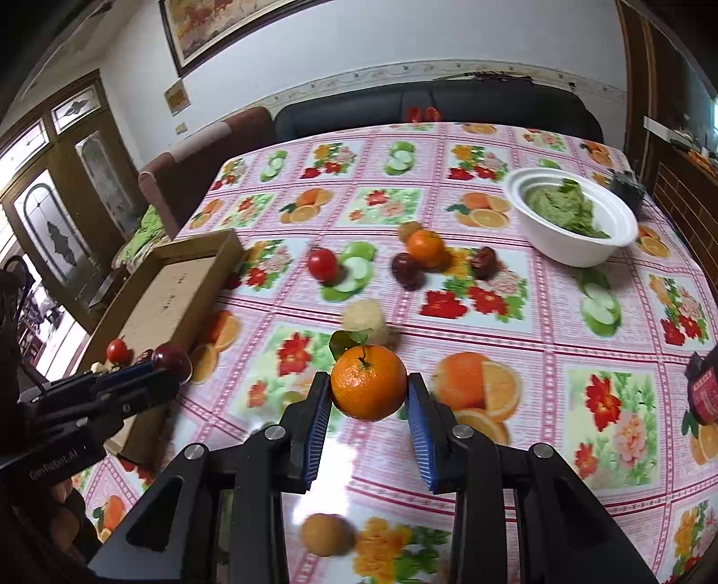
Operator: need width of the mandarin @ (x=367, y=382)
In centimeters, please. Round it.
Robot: about 3 centimeters
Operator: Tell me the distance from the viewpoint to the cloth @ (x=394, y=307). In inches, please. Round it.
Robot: about 9 inches
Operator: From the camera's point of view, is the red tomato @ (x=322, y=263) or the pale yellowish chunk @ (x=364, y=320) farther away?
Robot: the red tomato
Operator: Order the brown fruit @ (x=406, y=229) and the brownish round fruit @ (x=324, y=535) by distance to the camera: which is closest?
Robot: the brownish round fruit
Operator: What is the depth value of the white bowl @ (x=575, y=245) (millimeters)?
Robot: about 174 millimeters
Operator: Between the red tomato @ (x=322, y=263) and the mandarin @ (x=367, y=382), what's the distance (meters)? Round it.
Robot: about 0.17 meters
